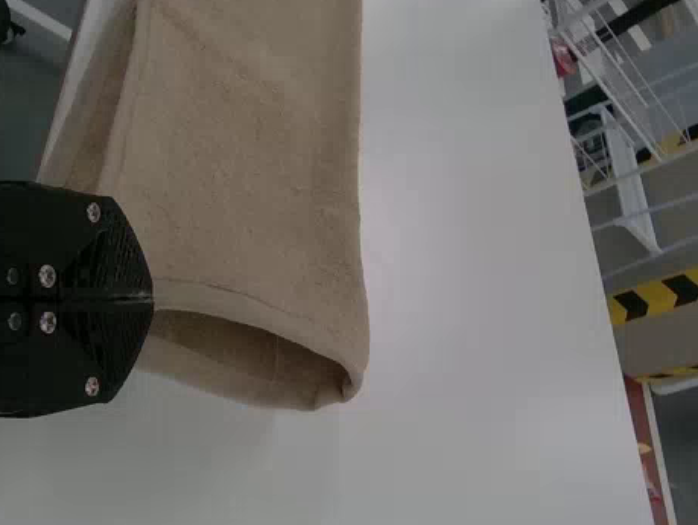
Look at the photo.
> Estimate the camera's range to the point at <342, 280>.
Its depth is about 13.2 in.
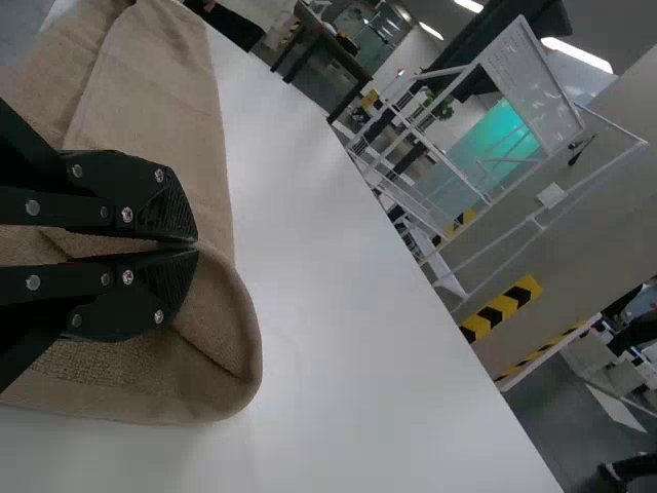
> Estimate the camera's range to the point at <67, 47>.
Its depth is about 15.2 in.
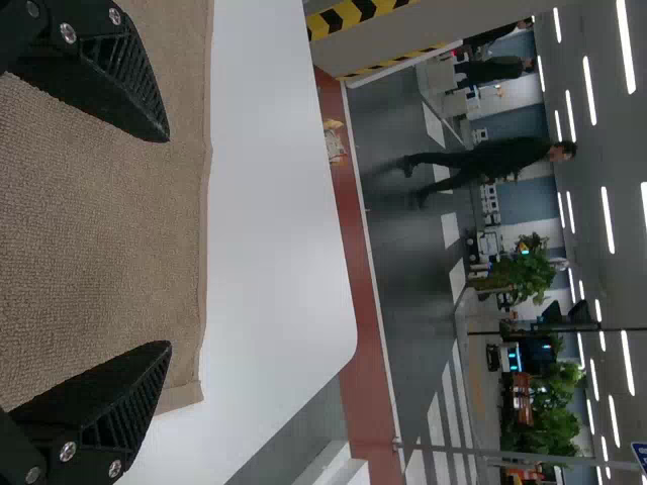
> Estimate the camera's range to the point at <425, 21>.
Its depth is about 89.0 in.
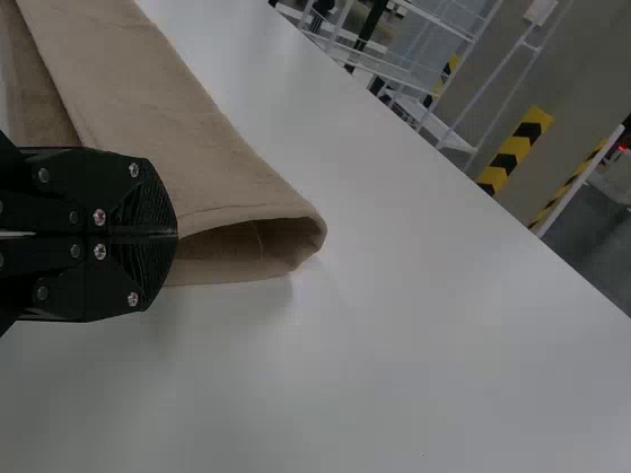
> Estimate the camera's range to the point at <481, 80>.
Its depth is about 93.1 in.
